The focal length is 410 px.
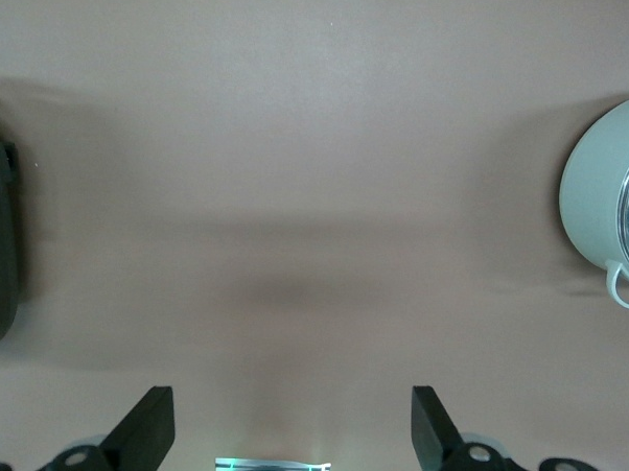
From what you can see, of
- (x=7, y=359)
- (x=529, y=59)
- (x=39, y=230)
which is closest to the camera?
(x=529, y=59)

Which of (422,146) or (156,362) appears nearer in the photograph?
(422,146)

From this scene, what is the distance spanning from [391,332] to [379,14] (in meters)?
0.44

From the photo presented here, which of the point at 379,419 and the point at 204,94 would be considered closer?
the point at 204,94

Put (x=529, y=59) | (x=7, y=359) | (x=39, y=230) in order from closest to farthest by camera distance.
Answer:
(x=529, y=59) < (x=39, y=230) < (x=7, y=359)

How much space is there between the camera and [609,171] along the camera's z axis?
45.8cm

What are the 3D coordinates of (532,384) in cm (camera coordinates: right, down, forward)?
(35.8, 24.6, 65.3)

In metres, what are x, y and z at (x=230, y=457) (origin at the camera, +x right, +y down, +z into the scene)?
(-0.145, 0.384, 0.689)

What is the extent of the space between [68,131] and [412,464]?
0.75 metres

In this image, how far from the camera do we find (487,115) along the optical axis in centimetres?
53.7

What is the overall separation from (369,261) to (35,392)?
581 mm

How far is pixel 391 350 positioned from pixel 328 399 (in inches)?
5.29

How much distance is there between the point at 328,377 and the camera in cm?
64.7

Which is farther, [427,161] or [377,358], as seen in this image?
[377,358]

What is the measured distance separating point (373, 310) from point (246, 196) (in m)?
0.26

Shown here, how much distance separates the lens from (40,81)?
0.52 m

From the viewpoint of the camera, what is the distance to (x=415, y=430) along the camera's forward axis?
14.8cm

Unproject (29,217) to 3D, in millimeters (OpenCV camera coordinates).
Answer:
(-403, -25, 572)

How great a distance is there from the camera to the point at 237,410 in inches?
26.16

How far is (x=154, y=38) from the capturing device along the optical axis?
1.666ft

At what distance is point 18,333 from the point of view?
2.048ft

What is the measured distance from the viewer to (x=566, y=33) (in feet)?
1.67

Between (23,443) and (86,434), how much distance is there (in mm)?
108
